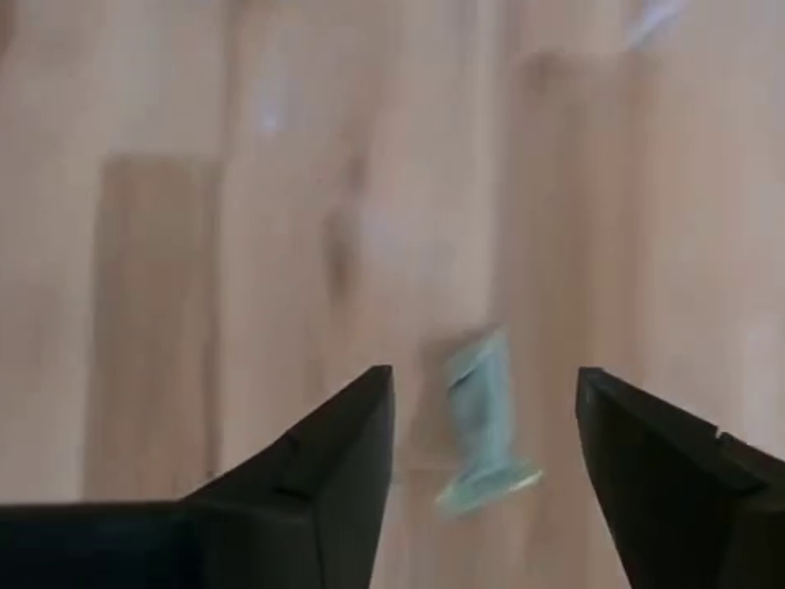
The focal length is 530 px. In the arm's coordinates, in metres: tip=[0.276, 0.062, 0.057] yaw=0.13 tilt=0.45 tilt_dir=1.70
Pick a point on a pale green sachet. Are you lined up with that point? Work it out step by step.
Pale green sachet: at (473, 429)
Spot straight below the gripper: (473, 370)
Error right in the picture ≈ 0.001 m
Error up in the picture ≈ -0.019 m
Picture right, in the arm's axes = (cos(yaw), sin(yaw)) = (cos(0.13), sin(0.13)) = (0.992, 0.130)
Picture up, in the arm's axes = (-sin(yaw), cos(yaw)) = (-0.130, 0.992)
Move = error right × picture right + error up × picture up = 0.001 × (0.992, 0.130) + (-0.019) × (-0.130, 0.992) = (0.003, -0.019) m
Target = tip + move = (0.276, 0.062) + (0.003, -0.019) = (0.279, 0.043) m
Distance to move = √(0.003² + (-0.019)²) = 0.019 m
Lined up (within 0.02 m)? 0.019 < 0.02, so yes
